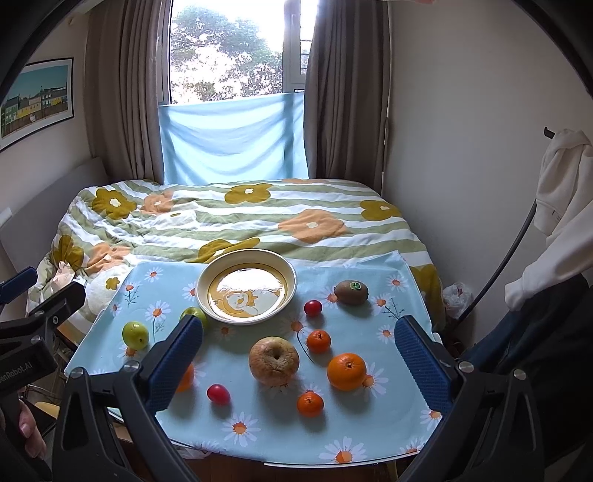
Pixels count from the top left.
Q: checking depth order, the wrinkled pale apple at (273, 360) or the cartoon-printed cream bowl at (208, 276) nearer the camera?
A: The wrinkled pale apple
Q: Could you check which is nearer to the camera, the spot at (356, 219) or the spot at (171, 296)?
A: The spot at (171, 296)
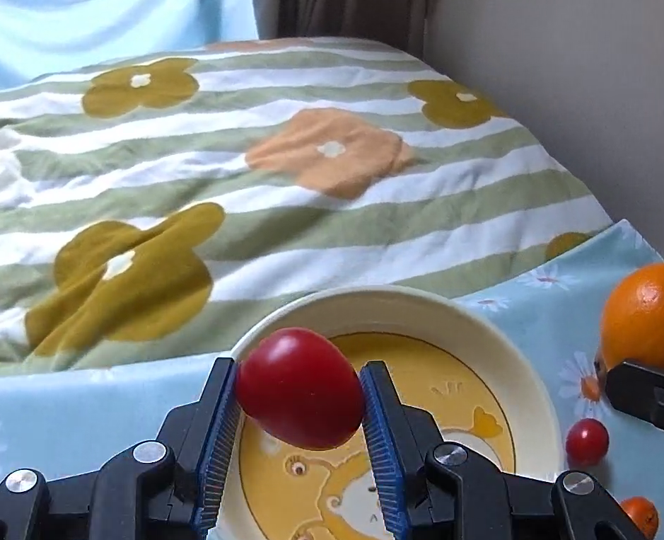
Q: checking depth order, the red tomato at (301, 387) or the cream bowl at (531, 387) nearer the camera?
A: The red tomato
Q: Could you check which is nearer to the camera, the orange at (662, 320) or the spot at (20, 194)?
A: The orange at (662, 320)
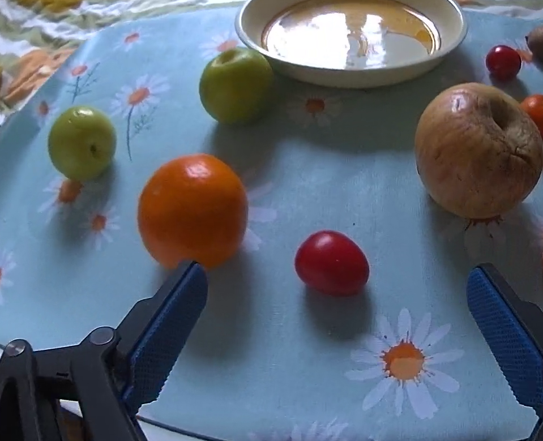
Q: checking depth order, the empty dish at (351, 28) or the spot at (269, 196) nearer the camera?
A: The spot at (269, 196)
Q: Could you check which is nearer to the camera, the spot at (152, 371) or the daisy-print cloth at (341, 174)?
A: The spot at (152, 371)
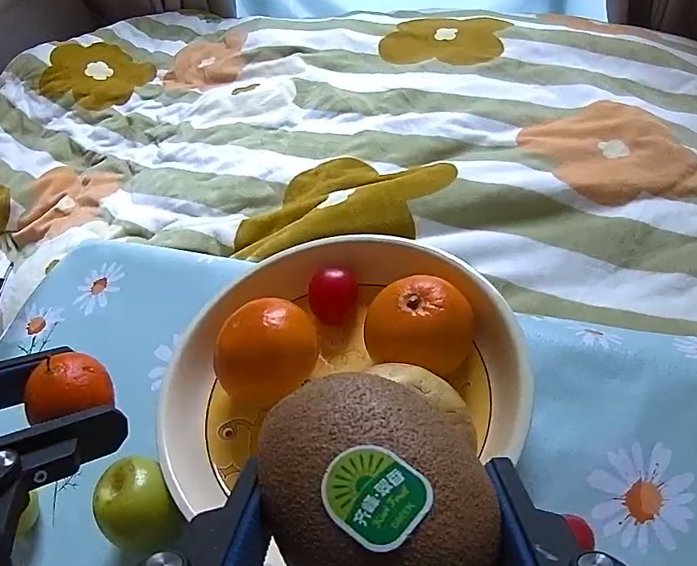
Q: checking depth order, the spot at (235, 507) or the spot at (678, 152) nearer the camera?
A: The spot at (235, 507)
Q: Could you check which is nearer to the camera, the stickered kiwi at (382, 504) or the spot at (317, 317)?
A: The stickered kiwi at (382, 504)
